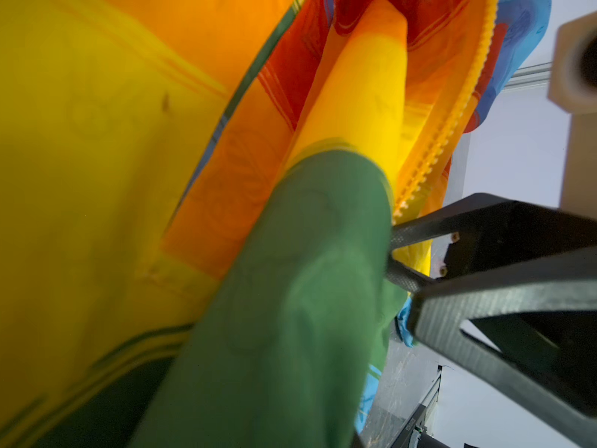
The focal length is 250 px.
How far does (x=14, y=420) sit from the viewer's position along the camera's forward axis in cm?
5.5

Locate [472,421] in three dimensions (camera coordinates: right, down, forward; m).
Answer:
(0.417, 0.441, 0.598)

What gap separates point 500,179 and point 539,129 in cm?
14.5

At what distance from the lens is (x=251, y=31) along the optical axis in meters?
0.083

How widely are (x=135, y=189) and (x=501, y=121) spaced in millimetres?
859

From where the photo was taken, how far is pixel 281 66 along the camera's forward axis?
0.097m

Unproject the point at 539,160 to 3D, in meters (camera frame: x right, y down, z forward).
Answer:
(0.583, -0.144, 0.595)

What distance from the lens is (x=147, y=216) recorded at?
2.79 inches

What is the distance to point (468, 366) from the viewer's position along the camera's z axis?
73 millimetres

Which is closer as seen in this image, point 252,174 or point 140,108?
point 140,108

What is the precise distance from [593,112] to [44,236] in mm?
179

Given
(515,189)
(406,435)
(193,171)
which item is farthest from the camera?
(515,189)

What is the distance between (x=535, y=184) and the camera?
588 millimetres

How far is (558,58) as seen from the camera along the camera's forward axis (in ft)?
0.318

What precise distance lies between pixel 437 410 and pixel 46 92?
844 millimetres

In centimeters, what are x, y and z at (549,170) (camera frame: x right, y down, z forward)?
(59.5, -11.9, 58.1)

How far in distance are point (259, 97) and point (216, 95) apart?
18 millimetres

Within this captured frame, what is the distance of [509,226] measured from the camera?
0.122 meters

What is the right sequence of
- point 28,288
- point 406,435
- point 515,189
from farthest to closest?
point 515,189, point 406,435, point 28,288

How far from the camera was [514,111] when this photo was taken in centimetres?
64.3

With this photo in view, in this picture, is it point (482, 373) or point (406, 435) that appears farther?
point (406, 435)

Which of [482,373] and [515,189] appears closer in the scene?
[482,373]
